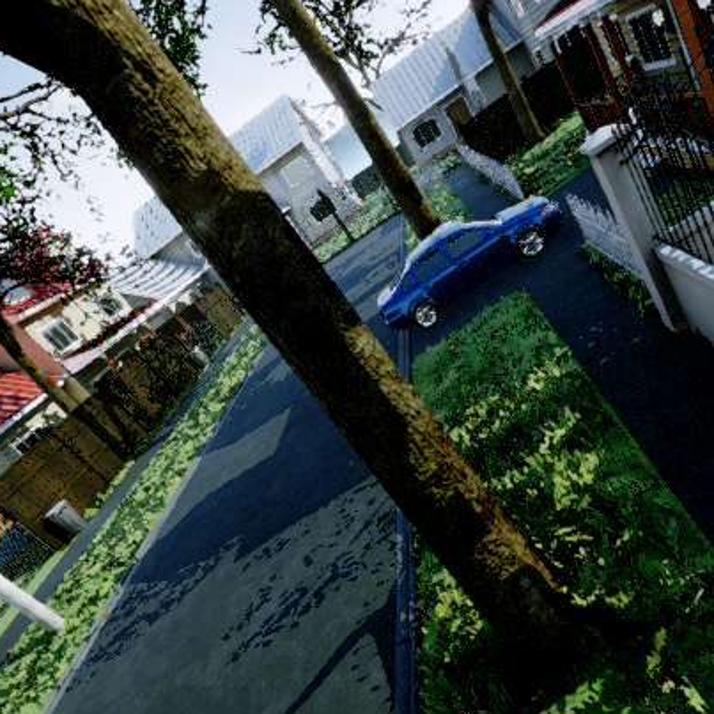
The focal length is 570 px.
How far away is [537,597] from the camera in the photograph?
12.4ft

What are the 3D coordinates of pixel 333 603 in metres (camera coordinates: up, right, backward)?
(-3.00, -0.27, -6.69)

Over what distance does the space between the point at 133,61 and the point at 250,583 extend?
7.20 m

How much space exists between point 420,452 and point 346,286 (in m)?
21.2

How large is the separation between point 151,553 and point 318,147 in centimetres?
4017

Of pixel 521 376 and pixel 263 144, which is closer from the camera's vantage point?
pixel 521 376

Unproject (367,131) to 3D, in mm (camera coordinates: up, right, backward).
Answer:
(6797, 472, -18454)

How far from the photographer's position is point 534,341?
8605mm

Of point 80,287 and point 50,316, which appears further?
point 80,287

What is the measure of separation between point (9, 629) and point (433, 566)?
12.2 metres

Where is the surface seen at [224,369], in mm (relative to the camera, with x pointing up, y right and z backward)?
(-664, -5521, -25402)

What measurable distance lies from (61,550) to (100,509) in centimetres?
159

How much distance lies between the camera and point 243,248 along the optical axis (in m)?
3.22

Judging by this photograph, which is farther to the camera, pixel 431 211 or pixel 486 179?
pixel 486 179

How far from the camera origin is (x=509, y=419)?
23.9ft

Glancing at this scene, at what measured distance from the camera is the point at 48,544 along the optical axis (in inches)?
657

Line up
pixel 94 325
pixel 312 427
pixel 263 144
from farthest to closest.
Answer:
pixel 263 144 → pixel 94 325 → pixel 312 427

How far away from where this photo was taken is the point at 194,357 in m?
28.4

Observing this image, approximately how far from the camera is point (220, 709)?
251 inches

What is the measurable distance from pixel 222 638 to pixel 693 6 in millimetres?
14711

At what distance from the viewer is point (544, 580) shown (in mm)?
3875

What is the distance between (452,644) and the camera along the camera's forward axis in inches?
195

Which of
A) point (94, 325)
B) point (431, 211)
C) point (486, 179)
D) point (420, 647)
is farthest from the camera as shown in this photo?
point (94, 325)
